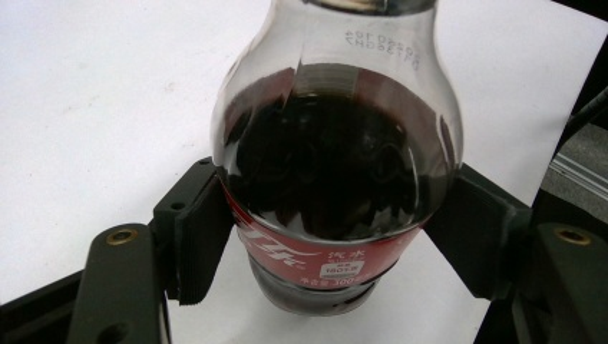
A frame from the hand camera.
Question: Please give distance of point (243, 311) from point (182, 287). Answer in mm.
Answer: ~111 mm.

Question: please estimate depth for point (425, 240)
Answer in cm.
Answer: ~20.3 cm.

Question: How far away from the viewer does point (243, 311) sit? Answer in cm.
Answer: ~17.4 cm.

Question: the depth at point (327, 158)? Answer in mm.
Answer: ~66 mm.

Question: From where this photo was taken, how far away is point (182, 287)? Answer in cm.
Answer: ~7.5 cm.

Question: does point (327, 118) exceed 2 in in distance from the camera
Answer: Yes.

